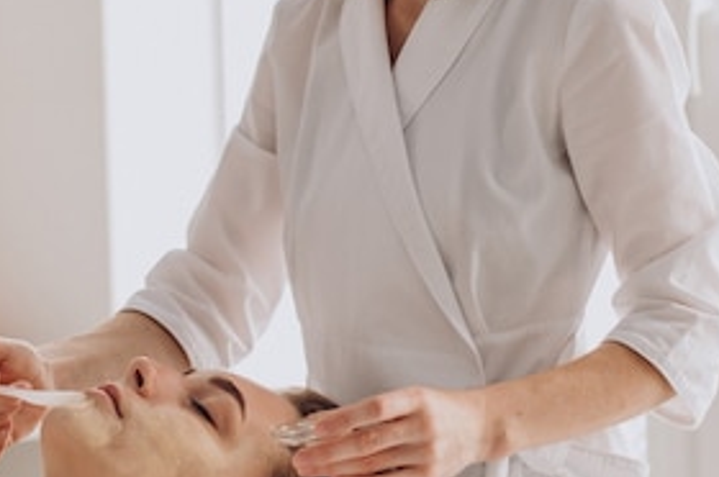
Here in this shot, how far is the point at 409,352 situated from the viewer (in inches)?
68.4

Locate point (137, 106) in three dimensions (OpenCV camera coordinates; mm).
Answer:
(-353, -210, 3088)

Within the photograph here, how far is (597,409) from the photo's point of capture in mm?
1582

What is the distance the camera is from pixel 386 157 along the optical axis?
5.72 feet

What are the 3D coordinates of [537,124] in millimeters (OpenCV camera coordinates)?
(154, -99, 1683)

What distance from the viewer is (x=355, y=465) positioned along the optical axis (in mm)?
1486

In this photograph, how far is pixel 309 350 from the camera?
186 centimetres

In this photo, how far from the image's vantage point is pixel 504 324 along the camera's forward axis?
5.61ft

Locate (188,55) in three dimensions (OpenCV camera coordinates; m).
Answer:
(-0.28, -0.30, 3.14)

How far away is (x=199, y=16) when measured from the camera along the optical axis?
3.15 metres

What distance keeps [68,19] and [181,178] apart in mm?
313

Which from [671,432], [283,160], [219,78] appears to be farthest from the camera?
[219,78]

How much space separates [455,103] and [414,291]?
17cm

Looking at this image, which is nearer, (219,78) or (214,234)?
(214,234)

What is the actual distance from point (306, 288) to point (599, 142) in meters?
0.34

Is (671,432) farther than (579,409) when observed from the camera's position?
Yes

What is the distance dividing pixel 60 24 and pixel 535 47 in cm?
161

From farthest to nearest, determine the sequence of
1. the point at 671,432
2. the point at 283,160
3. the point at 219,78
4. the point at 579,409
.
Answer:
the point at 219,78
the point at 671,432
the point at 283,160
the point at 579,409

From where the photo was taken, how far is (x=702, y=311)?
162 centimetres

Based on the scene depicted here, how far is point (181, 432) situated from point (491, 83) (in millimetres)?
422

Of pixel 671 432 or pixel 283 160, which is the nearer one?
pixel 283 160

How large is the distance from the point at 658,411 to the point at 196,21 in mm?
1669

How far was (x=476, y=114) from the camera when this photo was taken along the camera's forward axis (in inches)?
67.2
